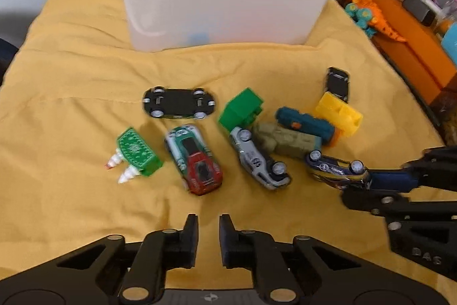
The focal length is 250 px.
Teleop here, how wide is the green block at column 241, row 112 so I can set the jaws (cm)? Reply in plain English.
The physical width of the green block at column 241, row 112 comes out to 2.7cm.
Give me the longest visible dimension of the green block at column 241, row 112. Use cm. Reply in plain English.
From one end to the other, the green block at column 241, row 112 is roughly 3.9cm.
What length does the black toy car at column 161, row 101 have (cm)? Reply in plain English.
Judging from the image, the black toy car at column 161, row 101 is about 6.5cm long.
In this picture, how far from the camera is the black toy car at column 161, row 101 (cm)? Reply in plain English.
Along the camera's viewing axis, the black toy car at column 161, row 101 is 21.1cm out.
